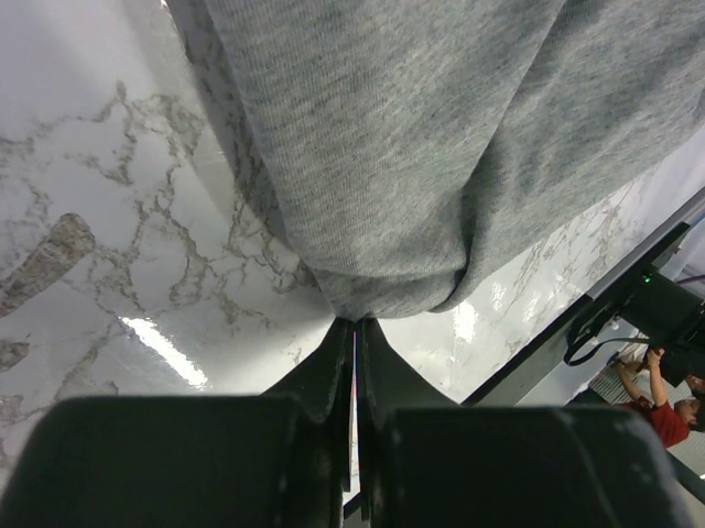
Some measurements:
Could you check which is nearer to the camera, the surface at [409, 304] or the surface at [365, 108]?
=> the surface at [365, 108]
Next, the distance between the surface at [572, 97] and the surface at [62, 449]. [centimetres]
=> 13.9 centimeters
What is the Euclidean distance between the surface at [409, 304] and the surface at [657, 112]? [centimetres]
=> 10.1 centimeters
Tell which is farther away: the surface at [654, 32] or the surface at [62, 449].
=> the surface at [654, 32]
what is distance between the surface at [654, 32] and the surface at [365, 108]
[centimetres]
=> 9.9 centimeters
